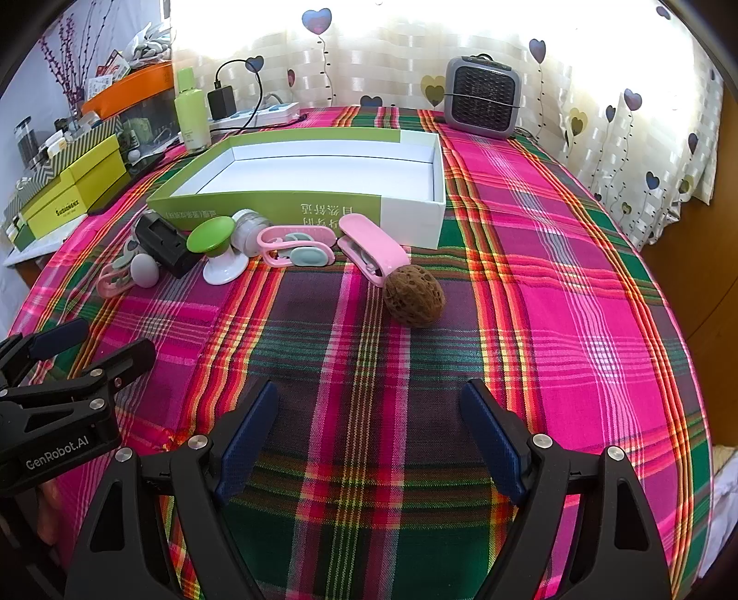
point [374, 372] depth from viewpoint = 12.6 centimetres
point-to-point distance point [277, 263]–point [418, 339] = 9.6 centimetres
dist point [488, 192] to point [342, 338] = 20.2 centimetres
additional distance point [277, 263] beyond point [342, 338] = 3.0 centimetres
